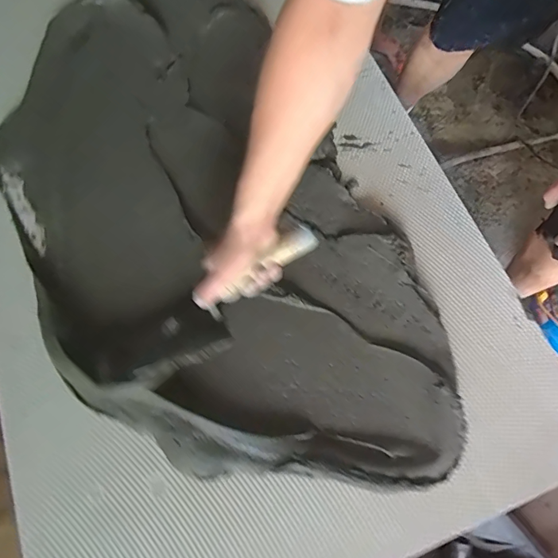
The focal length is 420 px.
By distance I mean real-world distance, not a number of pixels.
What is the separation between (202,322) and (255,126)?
278 mm

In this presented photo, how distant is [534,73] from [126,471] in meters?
1.437

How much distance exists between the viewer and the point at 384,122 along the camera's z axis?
77.0 cm

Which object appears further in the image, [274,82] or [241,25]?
[241,25]

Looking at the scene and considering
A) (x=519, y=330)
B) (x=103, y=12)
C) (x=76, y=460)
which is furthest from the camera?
(x=103, y=12)

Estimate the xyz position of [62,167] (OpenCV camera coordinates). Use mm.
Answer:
(-374, -193, 733)

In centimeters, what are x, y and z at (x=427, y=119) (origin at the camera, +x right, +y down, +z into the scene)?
(43.1, -46.3, 123.5)

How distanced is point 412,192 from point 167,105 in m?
0.460

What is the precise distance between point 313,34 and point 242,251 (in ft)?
0.781

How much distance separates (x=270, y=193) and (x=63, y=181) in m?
0.437

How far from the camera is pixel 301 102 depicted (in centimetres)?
42.2

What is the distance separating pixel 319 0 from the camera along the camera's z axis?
1.216 ft

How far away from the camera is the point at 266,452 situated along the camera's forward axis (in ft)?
1.796

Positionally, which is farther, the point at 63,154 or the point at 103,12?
the point at 103,12

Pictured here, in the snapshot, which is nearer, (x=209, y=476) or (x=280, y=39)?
(x=280, y=39)

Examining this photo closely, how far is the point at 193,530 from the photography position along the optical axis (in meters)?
0.531

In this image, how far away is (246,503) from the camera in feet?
1.789

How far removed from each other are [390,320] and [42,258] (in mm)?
544

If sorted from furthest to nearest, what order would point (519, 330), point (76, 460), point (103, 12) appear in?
point (103, 12) > point (519, 330) > point (76, 460)

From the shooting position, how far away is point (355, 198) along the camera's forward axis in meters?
0.692

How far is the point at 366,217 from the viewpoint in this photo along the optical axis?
26.55 inches

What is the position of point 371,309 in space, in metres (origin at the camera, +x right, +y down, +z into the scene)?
(0.137, 0.046, 0.630)

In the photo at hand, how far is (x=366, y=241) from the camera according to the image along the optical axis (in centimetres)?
65.7
